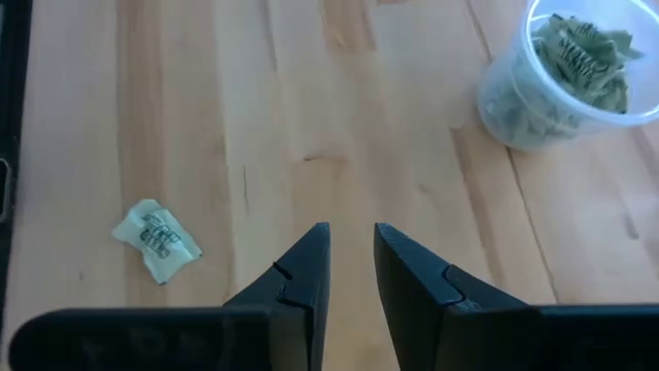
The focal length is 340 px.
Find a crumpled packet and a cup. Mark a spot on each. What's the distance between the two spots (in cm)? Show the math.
Crumpled packet: at (155, 240), depth: about 21.8 cm
Cup: at (516, 103), depth: about 22.6 cm
Gap across the image: about 25.7 cm
Depth gap = 22.6 - 21.8 = 0.8 cm
Total distance = sqrt(gap across the image^2 + depth gap^2) = sqrt(25.7^2 + 0.8^2) = 25.7 cm
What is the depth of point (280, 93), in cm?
26.6
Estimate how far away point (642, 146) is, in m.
0.28
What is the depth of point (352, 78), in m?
0.28
